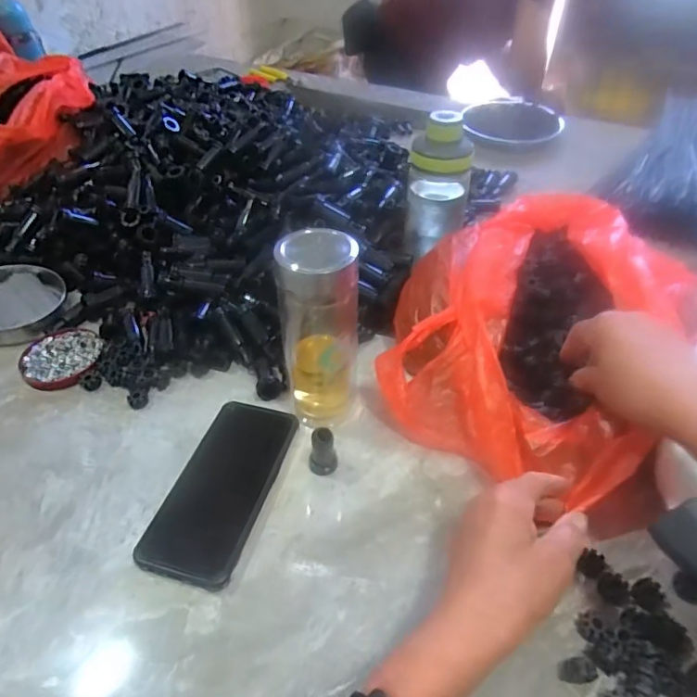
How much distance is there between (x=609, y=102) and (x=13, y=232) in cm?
184.0

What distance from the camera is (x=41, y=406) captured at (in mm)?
513

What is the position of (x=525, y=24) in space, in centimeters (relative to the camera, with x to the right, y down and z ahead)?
(48.0, -87.6, 142.5)

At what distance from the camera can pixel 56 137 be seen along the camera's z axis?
74.2cm

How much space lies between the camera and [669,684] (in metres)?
0.332

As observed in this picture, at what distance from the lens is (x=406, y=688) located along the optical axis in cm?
27.8

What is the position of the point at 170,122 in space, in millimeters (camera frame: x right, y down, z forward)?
(-256, -324, 756)

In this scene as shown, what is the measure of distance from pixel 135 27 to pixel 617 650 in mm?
1734

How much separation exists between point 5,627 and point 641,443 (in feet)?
1.572

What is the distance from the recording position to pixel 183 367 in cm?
54.9

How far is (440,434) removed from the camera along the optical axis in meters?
0.474

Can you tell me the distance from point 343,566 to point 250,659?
88 millimetres

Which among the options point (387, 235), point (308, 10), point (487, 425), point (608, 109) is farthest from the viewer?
point (308, 10)

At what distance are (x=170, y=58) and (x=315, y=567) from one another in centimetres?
138.2

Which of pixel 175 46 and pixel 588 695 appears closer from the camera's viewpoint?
pixel 588 695

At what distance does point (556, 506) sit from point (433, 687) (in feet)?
0.580

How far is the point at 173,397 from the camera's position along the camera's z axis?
0.526 meters

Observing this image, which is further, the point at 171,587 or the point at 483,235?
the point at 483,235

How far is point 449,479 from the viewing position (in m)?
0.454

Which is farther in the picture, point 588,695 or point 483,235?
point 483,235

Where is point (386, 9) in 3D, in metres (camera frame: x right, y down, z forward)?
(0.110, -0.972, 1.512)

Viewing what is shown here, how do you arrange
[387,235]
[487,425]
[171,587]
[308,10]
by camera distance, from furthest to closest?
[308,10]
[387,235]
[487,425]
[171,587]

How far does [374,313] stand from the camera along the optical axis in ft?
1.914
